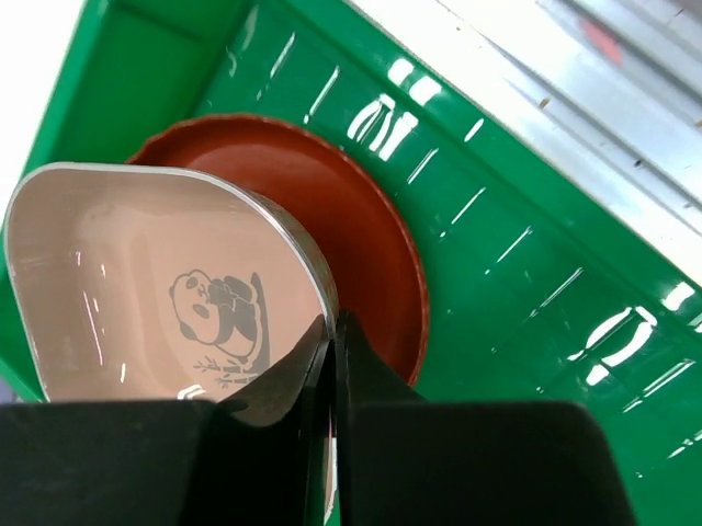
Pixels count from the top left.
how far is the point at (411, 124) from the point at (32, 462) in real life
Use mm. Just the number. 185
how far is the point at (473, 152) from the point at (154, 316) in real life
Use mm. Just the number. 151
how far is the point at (450, 31) from the point at (419, 53) in real life
Use mm. Just the number. 16
Given the point at (154, 316) and the point at (473, 152), return the one closer to the camera. point at (473, 152)
Looking at this photo, is the point at (453, 118) or the point at (419, 53) farther from where the picture was taken? point at (419, 53)
So how far away from us is the point at (411, 124) in this picture? Use mm. Just the number. 192
